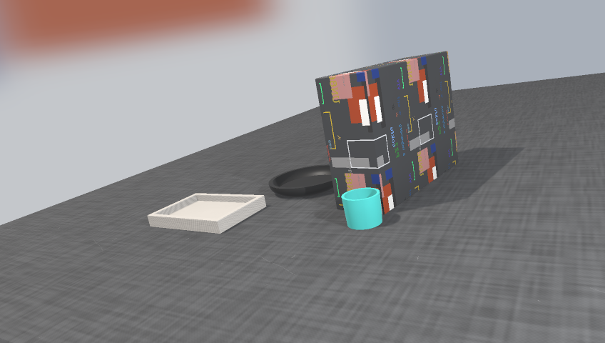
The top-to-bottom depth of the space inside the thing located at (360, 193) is 21 millimetres.
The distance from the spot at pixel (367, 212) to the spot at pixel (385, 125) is 85 millimetres.
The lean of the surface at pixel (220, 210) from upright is 89 deg.
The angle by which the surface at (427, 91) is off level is 90 deg.
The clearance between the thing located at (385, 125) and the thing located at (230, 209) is 93 millimetres.
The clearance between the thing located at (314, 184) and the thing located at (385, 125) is 37 millimetres.
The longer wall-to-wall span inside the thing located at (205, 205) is 102 millimetres.
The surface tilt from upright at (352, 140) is 0 deg.
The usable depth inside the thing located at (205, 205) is 8 millimetres.
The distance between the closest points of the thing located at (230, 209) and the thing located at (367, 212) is 121 millimetres.
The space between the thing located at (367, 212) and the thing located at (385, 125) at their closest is 4 millimetres.
